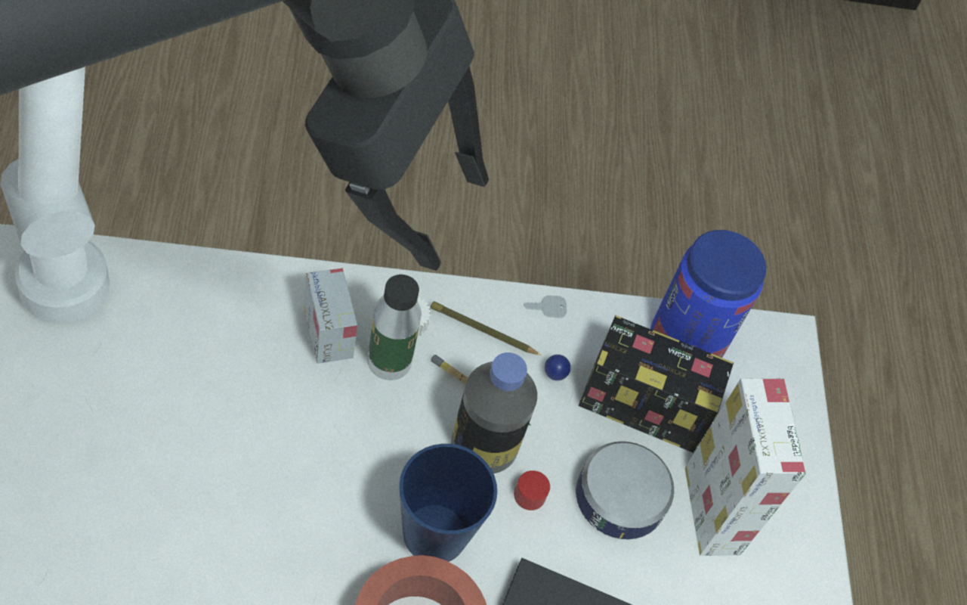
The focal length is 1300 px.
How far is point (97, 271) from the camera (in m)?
1.197
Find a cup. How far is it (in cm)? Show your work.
Location: (445, 499)
Opposite edges: (445, 444), (453, 559)
Apparent size = sqrt((453 - 445)^2 + (559 - 444)^2) = 115 px
True size ≈ 9.9 cm
Depth = focal length * true size / apparent size = 1300 * 9.9 / 115 = 111.9 cm
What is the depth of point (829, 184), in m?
2.399
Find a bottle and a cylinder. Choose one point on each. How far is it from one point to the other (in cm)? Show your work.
Bottle: pixel (496, 410), depth ≈ 109.8 cm
Cylinder: pixel (532, 490), depth ≈ 115.5 cm
Offset in the image plane ≈ 8.3 cm
Depth offset = 115.5 - 109.8 = 5.7 cm
Distance = sqrt(offset in the image plane^2 + depth offset^2) = sqrt(8.3^2 + 5.7^2) = 10.1 cm
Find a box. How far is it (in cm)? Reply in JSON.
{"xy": [744, 466], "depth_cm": 106.4}
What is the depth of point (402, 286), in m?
1.131
